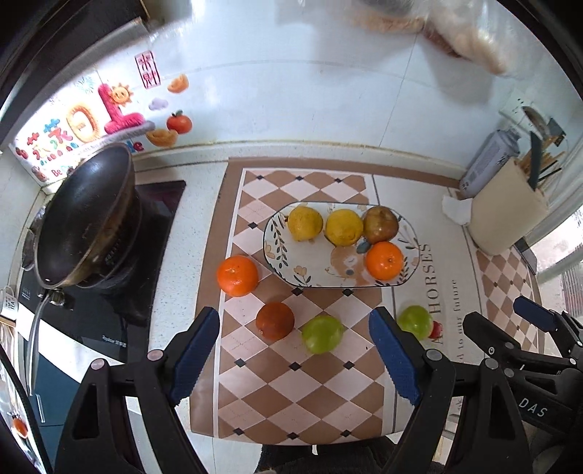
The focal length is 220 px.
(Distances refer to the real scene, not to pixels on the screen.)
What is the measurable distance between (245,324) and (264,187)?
0.882 feet

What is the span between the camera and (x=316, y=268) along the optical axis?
0.36 metres

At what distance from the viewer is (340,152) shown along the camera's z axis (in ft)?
1.51

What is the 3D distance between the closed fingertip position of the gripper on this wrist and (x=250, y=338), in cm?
22.8

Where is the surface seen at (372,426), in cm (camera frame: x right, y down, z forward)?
(12.8, 28.8, 25.6)

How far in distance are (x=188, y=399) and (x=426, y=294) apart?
0.45 meters

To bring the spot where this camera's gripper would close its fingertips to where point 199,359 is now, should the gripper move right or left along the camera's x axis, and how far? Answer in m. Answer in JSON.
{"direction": "left", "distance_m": 0.041}

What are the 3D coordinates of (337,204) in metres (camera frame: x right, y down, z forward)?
(0.080, -0.079, 0.398)

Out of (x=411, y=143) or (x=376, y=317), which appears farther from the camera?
(x=411, y=143)

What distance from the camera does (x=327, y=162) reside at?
480mm

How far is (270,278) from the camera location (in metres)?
0.36

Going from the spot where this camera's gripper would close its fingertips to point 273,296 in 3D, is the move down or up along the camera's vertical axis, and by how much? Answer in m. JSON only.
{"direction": "down", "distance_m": 0.044}

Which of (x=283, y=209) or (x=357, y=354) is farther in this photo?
(x=283, y=209)

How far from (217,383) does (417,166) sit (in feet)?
2.06

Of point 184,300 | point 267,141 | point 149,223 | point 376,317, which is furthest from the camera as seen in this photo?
point 267,141

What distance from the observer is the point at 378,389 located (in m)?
0.28

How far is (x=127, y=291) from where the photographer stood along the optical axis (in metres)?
0.34

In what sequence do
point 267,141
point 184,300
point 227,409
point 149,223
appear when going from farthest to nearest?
point 267,141, point 149,223, point 184,300, point 227,409

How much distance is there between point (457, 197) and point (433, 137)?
17.6 centimetres

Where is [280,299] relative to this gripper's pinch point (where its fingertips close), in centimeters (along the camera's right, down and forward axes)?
(-2.1, 4.8, 21.9)

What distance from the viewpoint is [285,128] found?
1.375ft

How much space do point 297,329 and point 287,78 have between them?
0.42 metres

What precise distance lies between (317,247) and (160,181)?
1.336 feet

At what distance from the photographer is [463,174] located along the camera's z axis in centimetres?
46.7

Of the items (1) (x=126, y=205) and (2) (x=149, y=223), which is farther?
(2) (x=149, y=223)

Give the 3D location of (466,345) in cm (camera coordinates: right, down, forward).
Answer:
(33.9, 19.1, 30.7)

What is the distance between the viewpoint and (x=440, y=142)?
15.81 inches
